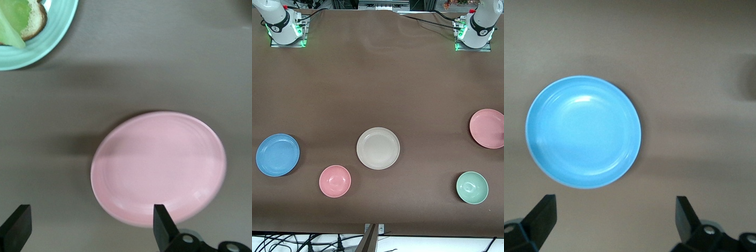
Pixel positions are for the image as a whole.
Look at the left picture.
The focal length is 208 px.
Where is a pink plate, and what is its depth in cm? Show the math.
Pixel: (158, 166)
Edge pixels: (90, 179), (226, 157)
Size in the image = √((226 - 90)² + (179 - 157)²) = 138 px
Actual size ≈ 20.1 cm
Depth = focal length × actual size / size in the image = 208 × 20.1 / 138 = 30.3 cm
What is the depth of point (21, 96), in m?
0.28
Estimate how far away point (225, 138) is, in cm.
31.3
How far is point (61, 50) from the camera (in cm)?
25.7
